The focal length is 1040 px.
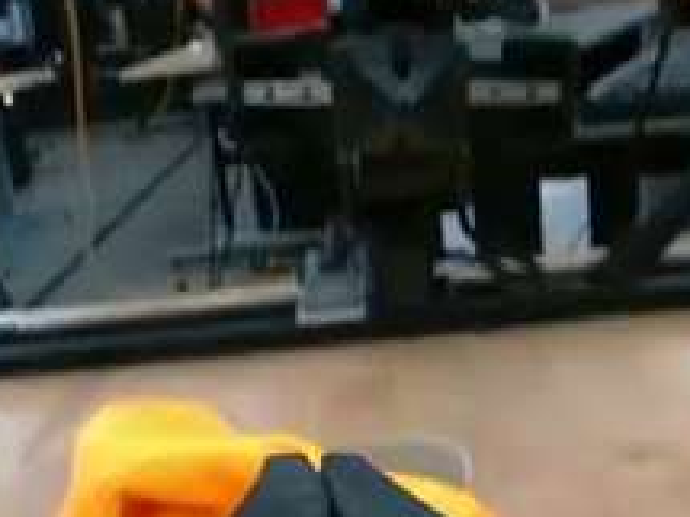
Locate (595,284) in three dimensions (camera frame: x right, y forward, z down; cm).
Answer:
(17.4, 76.1, 2.0)

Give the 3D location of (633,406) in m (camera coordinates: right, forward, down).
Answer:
(0.161, 0.603, 0.084)

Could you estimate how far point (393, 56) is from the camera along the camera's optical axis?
1.933 ft

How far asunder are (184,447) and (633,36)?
123.9 cm

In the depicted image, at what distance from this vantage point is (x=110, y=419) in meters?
0.32

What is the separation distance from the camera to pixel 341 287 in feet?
2.65

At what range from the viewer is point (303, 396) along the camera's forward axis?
67.1cm

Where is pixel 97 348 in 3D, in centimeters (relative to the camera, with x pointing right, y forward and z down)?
(-18.8, 77.3, 6.8)

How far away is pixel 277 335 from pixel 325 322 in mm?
37

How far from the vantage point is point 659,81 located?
1131mm

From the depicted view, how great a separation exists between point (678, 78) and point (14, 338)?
73.5 centimetres

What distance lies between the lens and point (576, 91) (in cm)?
60.1

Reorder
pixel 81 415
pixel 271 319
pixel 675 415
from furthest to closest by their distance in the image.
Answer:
pixel 271 319, pixel 81 415, pixel 675 415

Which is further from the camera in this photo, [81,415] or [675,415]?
[81,415]

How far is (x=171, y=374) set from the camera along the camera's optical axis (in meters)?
0.74

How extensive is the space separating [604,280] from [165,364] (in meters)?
0.32

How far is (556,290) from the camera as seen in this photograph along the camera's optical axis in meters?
0.76

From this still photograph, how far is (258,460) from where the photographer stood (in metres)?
0.28

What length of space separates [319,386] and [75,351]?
0.688 ft

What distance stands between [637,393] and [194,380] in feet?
0.95

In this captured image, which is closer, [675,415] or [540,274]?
[675,415]

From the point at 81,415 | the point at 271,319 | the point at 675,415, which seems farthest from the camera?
the point at 271,319
